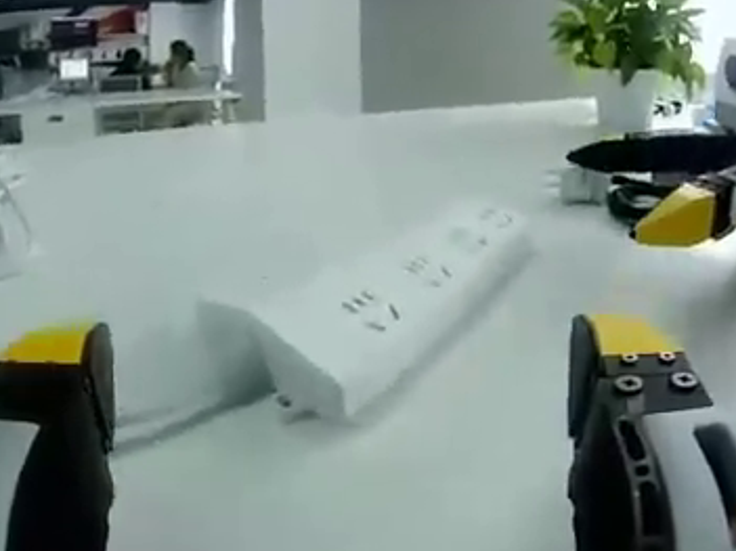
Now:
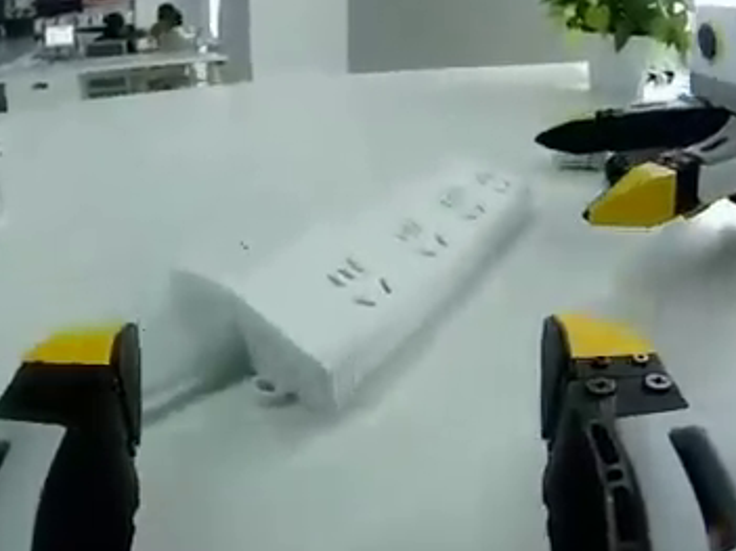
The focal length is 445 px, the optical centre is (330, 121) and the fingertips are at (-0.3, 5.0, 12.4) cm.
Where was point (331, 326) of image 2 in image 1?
[344, 348]
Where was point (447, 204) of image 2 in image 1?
[453, 239]
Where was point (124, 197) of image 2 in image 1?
[147, 231]
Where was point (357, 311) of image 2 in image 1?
[369, 334]
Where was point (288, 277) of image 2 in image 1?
[304, 303]
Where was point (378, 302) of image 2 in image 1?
[388, 327]
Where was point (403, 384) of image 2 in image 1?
[412, 401]
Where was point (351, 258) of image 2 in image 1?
[364, 289]
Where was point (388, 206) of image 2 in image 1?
[398, 243]
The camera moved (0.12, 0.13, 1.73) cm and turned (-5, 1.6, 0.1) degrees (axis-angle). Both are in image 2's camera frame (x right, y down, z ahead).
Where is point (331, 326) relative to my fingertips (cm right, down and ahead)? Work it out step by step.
Match in image 1: (344, 348)
Lens distortion: too large to triangulate
Estimated depth ≈ 14.3 cm
Right of the camera ≈ 0.0 cm
Down from the camera ≈ 7.1 cm
Offset = (right, down, depth) - fingertips = (0.0, 7.1, 14.3) - (-0.3, 5.0, 12.4) = (0.3, 2.1, 1.9) cm
Between the fingers? no
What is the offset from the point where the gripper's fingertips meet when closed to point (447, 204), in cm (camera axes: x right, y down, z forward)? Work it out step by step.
Match in image 1: (453, 239)
Lens distortion: small
Corrected for the turn = (453, 239) rotated by (5, -1.6, -0.1) degrees = (438, 197)
Disparity in x = 438 - 447 = -9 px, too small to triangulate
Estimated depth ≈ 22.6 cm
Right of the camera ≈ 6.2 cm
Down from the camera ≈ 4.3 cm
Offset = (right, down, depth) - fingertips = (6.2, 4.3, 22.6) - (-0.3, 5.0, 12.4) = (6.5, -0.7, 10.2) cm
Between the fingers? no
